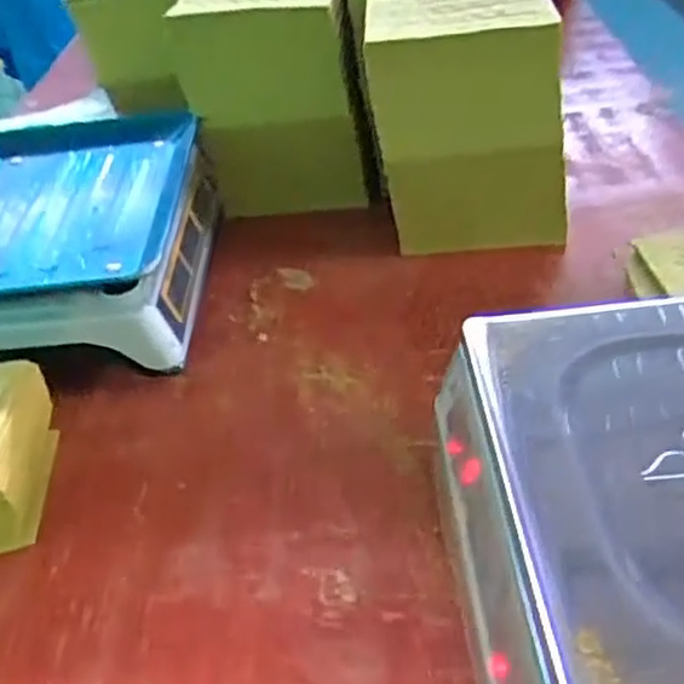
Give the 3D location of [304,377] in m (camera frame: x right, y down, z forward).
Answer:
(-0.031, 0.029, 0.665)

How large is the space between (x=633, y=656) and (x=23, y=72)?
2.747m

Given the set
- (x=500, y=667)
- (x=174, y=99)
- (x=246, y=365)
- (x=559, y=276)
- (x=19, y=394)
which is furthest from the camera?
(x=174, y=99)

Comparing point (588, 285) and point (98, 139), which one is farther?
point (98, 139)

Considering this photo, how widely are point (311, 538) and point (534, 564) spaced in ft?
0.602

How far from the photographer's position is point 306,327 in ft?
2.356

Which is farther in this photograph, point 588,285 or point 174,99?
point 174,99

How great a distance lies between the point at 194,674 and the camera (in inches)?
18.42

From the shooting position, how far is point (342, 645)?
475 millimetres

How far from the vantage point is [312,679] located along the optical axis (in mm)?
460

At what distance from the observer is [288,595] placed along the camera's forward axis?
0.502 m

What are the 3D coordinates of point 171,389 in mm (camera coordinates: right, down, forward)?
(-139, 39, 662)

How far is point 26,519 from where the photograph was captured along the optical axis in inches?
21.52

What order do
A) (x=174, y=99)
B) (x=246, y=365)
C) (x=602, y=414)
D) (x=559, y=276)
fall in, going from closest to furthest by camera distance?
1. (x=602, y=414)
2. (x=246, y=365)
3. (x=559, y=276)
4. (x=174, y=99)

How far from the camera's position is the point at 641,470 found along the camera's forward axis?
1.392 ft

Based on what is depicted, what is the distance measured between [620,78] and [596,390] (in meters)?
0.774

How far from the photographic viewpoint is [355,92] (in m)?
0.816

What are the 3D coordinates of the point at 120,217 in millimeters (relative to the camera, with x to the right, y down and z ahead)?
(-221, -124, 808)

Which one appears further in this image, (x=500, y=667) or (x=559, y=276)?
(x=559, y=276)

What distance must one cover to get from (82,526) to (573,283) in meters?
0.471

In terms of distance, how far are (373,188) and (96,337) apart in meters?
0.400

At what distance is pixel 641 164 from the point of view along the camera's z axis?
90.7 cm

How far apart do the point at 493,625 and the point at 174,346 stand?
13.57 inches
